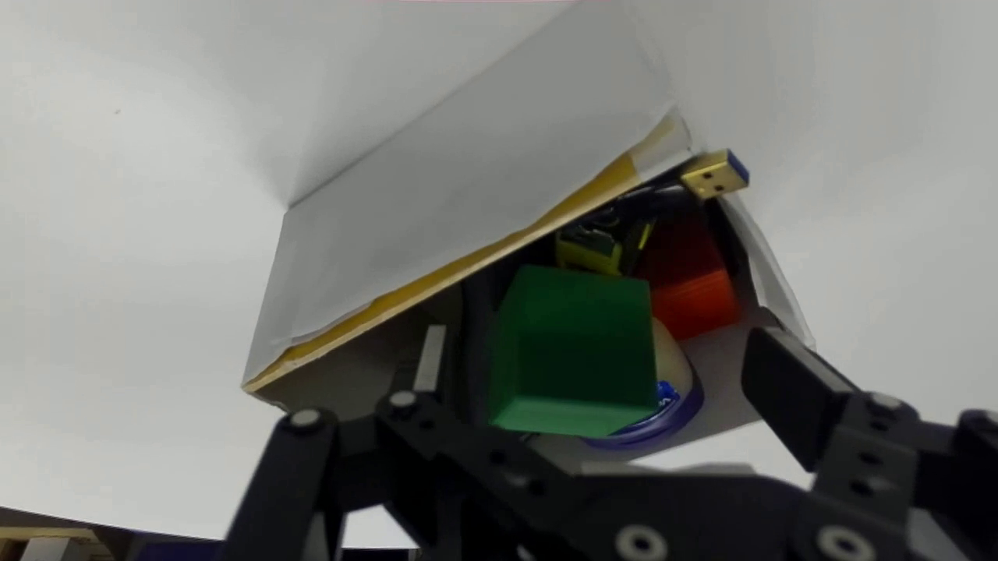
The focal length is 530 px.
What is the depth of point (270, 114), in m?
0.22
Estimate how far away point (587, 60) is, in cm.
17.1
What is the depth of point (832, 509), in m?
0.07
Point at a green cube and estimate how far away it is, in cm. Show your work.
Location: (573, 349)
Endpoints: (569, 434), (584, 273)
Size in pixels = √((584 - 569)² + (434 - 273)²) = 162 px
Physical size ≈ 5.8 cm
Depth = focal length · physical size / size in pixels = 530 · 5.8 / 162 = 19.0 cm
